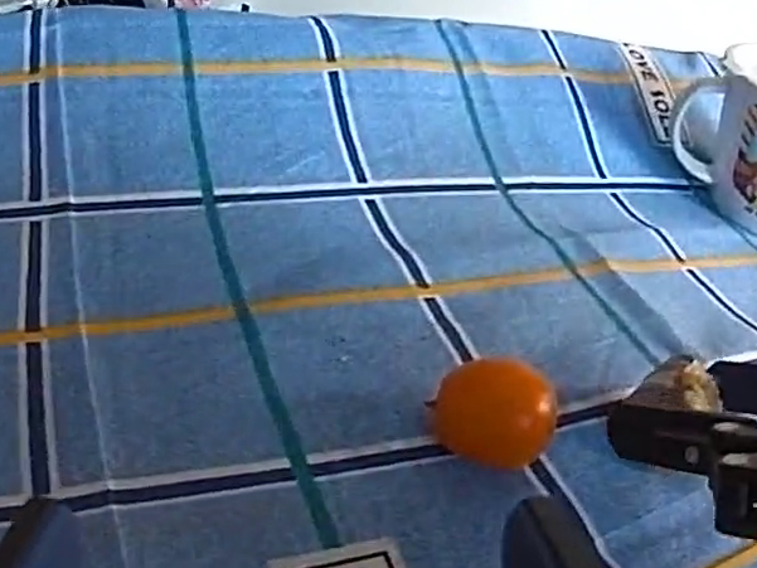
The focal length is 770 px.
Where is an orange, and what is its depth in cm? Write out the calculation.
Position in the image: (495, 408)
Opposite edges: (477, 461), (512, 358)
Size in the image = √((512 - 477)² + (461 - 358)²) = 109 px
Actual size ≈ 3.4 cm
Distance from the camera = focal length × actual size / size in the image = 770 × 3.4 / 109 = 24.0 cm
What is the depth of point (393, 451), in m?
0.243
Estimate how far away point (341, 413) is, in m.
0.255
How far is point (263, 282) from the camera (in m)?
0.309
